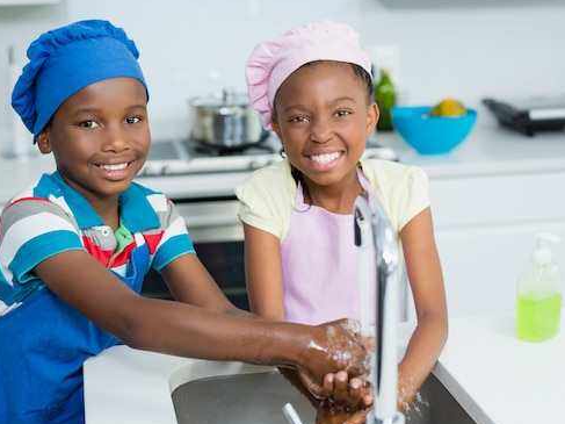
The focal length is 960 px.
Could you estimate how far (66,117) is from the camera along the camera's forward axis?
1463mm

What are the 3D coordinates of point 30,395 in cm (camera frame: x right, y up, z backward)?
(-39, -28, -146)

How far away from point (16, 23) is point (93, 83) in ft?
5.11

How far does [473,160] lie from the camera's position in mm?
2620

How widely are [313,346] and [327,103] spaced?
49cm

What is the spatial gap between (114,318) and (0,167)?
149cm

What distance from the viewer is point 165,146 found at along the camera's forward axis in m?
2.80

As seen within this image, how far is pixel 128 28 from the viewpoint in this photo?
9.57 ft

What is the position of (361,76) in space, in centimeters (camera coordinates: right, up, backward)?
(13, 23, -163)

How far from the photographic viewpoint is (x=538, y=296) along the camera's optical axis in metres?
1.40

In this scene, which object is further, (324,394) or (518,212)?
(518,212)

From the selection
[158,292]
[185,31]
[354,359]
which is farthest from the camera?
[185,31]

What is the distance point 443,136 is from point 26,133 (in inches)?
47.4

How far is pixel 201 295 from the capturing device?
1.55 metres

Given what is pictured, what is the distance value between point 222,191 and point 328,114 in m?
0.91

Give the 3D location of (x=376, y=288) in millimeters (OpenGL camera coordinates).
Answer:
(87, -71, -882)

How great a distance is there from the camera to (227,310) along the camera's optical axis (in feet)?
4.95

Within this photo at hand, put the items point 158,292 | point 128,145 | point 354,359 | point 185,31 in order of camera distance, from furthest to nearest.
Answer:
1. point 185,31
2. point 158,292
3. point 128,145
4. point 354,359

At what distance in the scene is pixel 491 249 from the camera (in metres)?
2.68

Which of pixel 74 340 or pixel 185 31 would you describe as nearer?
pixel 74 340

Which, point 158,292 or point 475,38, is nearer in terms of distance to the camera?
point 158,292

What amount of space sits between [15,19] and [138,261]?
1.59 metres

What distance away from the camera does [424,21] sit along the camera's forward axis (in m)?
3.11
